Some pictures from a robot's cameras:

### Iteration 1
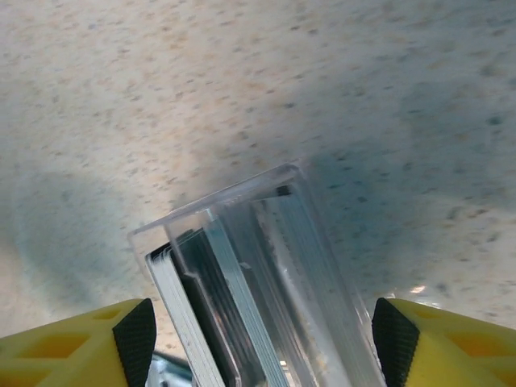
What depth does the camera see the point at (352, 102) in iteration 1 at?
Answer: 0.131 m.
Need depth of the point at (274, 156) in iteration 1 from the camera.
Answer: 0.152 m.

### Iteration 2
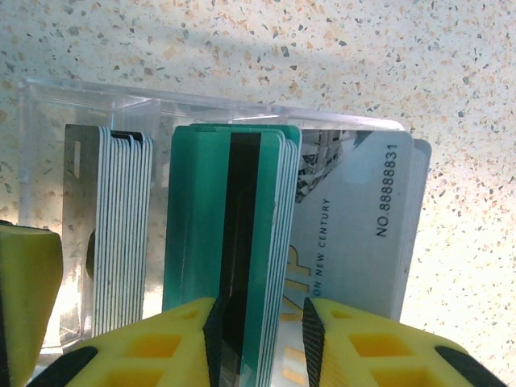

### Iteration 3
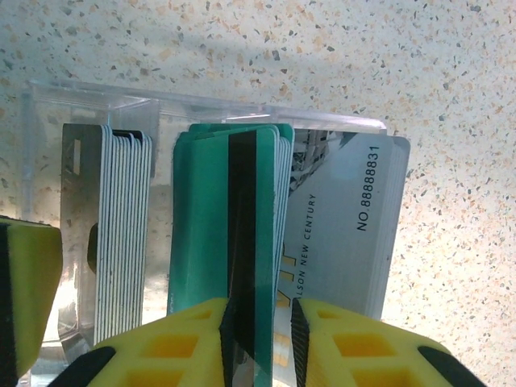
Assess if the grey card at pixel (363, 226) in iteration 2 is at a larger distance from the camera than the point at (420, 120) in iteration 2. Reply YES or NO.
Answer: NO.

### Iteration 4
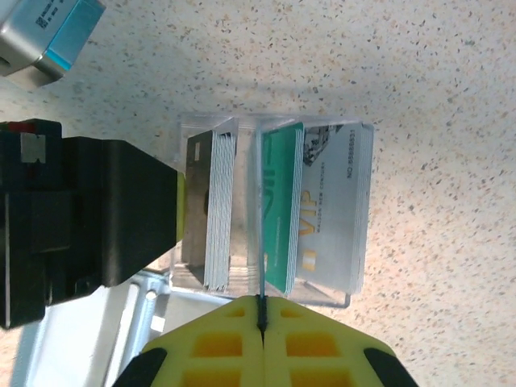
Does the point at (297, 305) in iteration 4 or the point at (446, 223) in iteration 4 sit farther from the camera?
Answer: The point at (446, 223) in iteration 4.

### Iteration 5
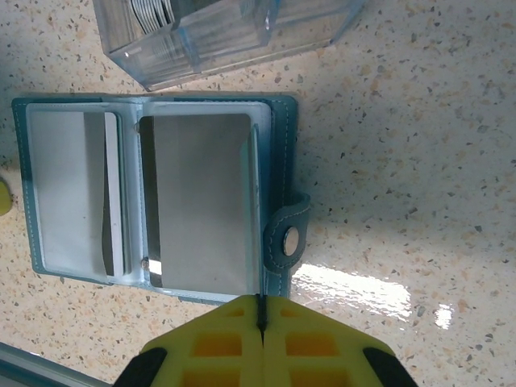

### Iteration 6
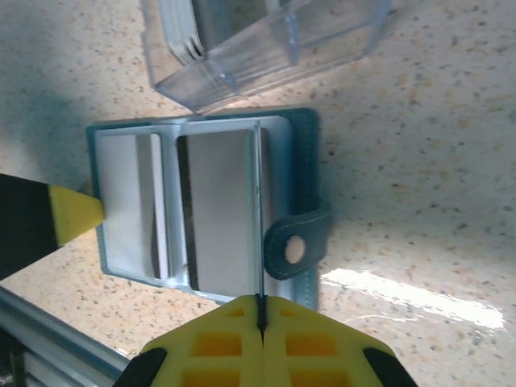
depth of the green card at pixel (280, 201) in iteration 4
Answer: 0.169 m.
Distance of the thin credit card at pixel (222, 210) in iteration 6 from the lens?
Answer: 0.161 m.
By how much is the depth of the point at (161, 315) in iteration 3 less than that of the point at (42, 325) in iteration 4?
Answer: 0.064 m.
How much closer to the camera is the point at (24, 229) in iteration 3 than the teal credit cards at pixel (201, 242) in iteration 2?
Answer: 0.028 m.
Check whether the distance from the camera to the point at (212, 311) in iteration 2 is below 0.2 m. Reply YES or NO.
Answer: YES.
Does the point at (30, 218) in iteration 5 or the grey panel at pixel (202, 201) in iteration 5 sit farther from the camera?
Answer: The point at (30, 218) in iteration 5.
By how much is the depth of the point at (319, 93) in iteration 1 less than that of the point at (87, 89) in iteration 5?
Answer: 0.030 m.
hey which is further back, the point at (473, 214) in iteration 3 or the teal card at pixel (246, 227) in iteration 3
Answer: The point at (473, 214) in iteration 3.
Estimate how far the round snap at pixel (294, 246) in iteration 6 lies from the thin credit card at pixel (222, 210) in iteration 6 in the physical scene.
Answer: 0.052 m.
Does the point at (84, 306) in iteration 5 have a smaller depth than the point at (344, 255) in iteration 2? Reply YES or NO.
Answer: NO.
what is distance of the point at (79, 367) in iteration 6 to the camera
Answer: 0.272 m.
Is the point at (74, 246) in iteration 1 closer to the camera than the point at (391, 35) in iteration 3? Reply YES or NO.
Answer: NO.
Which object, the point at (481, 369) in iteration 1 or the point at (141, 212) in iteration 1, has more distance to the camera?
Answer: The point at (141, 212) in iteration 1.
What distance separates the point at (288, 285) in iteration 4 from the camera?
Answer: 0.163 m.
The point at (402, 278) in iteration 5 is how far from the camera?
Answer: 0.140 m.
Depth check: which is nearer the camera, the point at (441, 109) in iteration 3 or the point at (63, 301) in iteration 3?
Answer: The point at (63, 301) in iteration 3.
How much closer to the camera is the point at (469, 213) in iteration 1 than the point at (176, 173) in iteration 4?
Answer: 0.035 m.
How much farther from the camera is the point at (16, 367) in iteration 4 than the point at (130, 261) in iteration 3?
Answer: 0.122 m.
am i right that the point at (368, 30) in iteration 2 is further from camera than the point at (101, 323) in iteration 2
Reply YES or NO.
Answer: YES.
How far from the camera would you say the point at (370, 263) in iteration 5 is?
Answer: 0.142 m.
